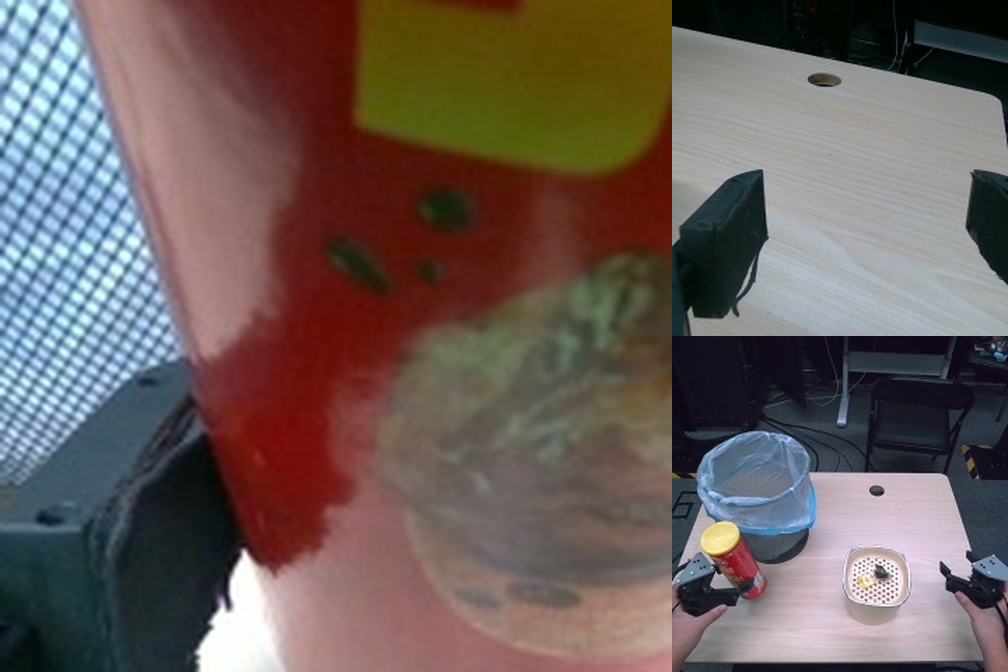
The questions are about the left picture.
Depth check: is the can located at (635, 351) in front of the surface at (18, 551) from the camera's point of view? yes
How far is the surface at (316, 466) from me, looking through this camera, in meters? 0.061m
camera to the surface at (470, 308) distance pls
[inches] 1.8in
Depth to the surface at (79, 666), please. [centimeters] 7.3cm
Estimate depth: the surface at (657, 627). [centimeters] 6.2cm
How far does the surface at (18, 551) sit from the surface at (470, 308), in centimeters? 4.3cm
